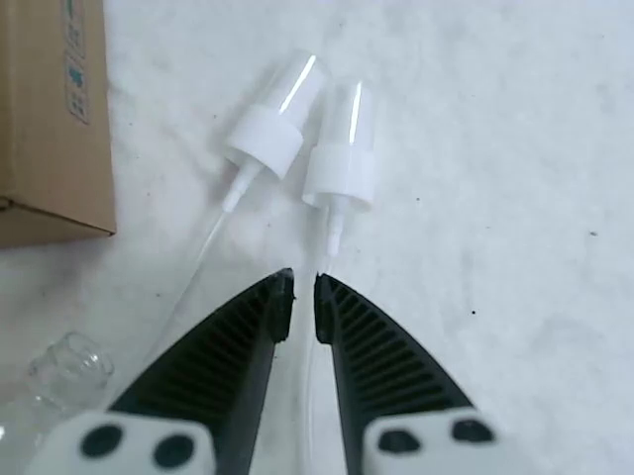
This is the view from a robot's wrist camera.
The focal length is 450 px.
With point (x=413, y=441) as zero, what's the depth of point (x=397, y=49) (cm)?
=> 9.5 cm
how far away is point (x=237, y=325) from the camera in this shot
I need it in cm.
=> 11.2 cm
What depth does the camera see point (x=143, y=79) at (cm)?
=> 16.7 cm
distance camera point (x=461, y=107)
I need it in cm.
=> 16.8 cm
Is point (x=263, y=86) nearer to the camera than point (x=238, y=319), or the other way round?
=> Point (x=238, y=319)
